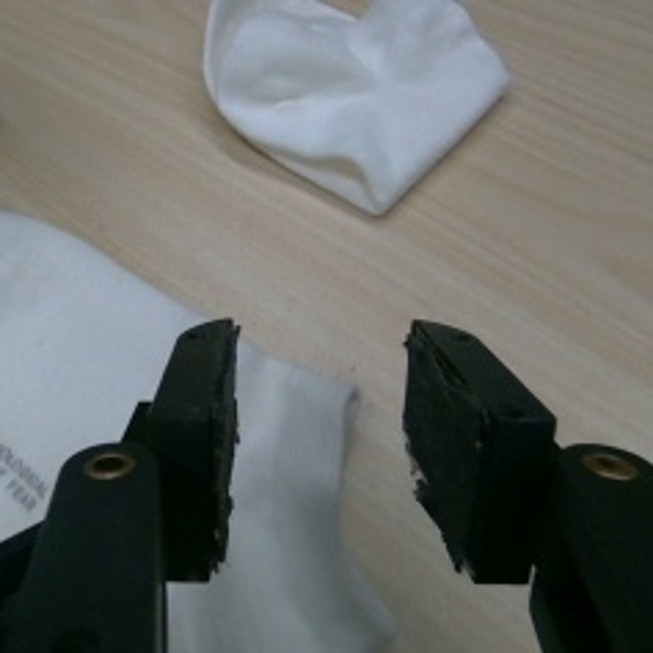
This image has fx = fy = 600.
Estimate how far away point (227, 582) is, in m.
0.137
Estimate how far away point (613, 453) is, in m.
0.070
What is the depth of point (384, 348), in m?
0.168
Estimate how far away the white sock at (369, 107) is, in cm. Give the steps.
Real size ≈ 9.2 cm
Opposite edges: (219, 107), (489, 107)
Apparent size = 489 − 219 = 270 px
Distance from the camera = focal length × real size / apparent size = 600 × 9.2 / 270 = 20.4 cm
